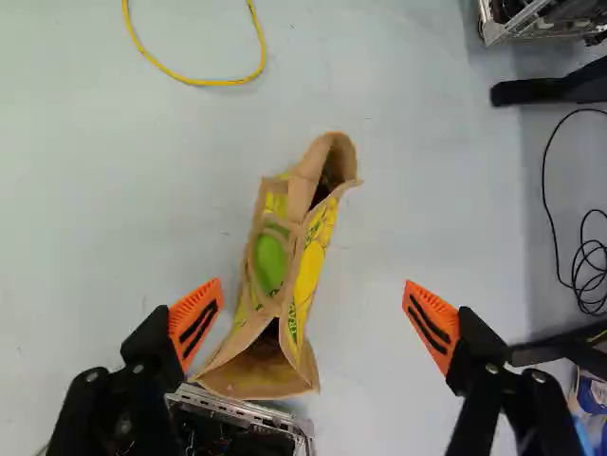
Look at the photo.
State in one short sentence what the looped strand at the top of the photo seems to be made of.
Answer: It looks like a cable with a yellow plastic or rubber coating.
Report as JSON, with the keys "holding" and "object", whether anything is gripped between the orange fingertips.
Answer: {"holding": false, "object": null}
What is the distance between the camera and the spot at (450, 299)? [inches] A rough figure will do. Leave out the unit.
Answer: 30
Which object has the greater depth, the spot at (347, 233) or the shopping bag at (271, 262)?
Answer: spot at (347, 233)
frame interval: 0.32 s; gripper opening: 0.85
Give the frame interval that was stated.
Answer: 0.32 s
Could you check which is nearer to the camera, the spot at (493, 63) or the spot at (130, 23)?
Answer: spot at (130, 23)
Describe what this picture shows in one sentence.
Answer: A tan bag with yellow and green printing lies on a pale surface between two black robot grippers with orange fingertips, with cables and some equipment around the edges.
